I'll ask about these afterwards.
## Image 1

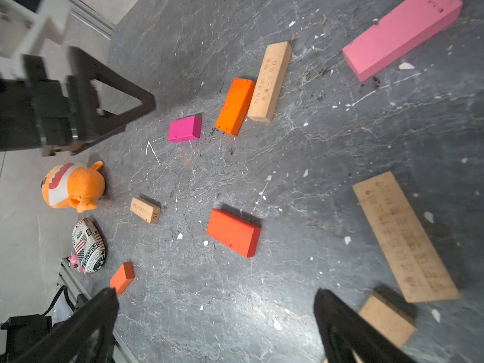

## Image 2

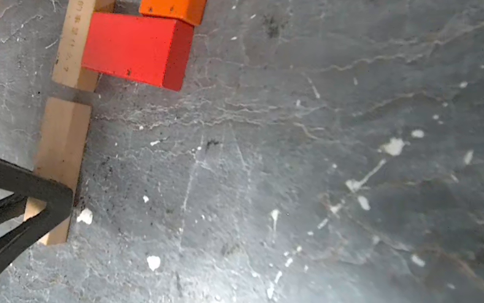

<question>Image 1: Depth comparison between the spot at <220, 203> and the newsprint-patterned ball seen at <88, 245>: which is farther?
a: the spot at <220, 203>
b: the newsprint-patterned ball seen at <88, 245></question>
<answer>b</answer>
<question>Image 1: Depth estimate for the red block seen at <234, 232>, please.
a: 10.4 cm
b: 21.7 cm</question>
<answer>b</answer>
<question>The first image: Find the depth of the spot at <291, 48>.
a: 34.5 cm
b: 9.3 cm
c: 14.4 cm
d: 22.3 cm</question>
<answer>d</answer>
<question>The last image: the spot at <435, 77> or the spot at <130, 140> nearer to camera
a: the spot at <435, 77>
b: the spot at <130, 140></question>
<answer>a</answer>
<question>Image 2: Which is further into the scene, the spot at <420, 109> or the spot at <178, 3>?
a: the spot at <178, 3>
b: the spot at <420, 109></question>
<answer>a</answer>
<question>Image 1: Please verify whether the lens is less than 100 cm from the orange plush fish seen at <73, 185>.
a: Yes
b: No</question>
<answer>a</answer>
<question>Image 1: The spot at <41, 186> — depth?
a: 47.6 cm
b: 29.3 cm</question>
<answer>a</answer>
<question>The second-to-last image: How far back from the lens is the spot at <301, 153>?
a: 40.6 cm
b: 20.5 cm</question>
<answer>b</answer>
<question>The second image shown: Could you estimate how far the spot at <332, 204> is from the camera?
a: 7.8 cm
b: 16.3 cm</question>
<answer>b</answer>
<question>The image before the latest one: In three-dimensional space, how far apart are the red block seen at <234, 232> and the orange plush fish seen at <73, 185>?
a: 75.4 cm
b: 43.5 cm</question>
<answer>b</answer>
